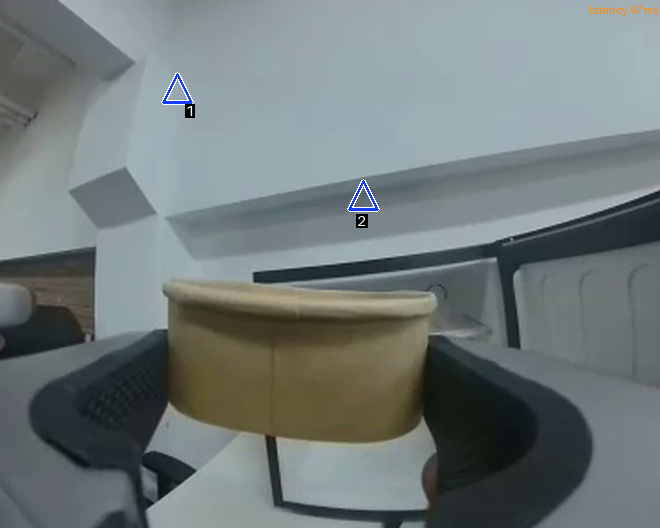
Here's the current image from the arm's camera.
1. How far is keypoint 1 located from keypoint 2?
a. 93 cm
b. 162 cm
a. 93 cm
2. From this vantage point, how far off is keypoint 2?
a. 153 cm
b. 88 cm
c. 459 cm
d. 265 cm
b. 88 cm
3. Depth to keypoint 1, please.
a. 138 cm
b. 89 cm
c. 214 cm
b. 89 cm
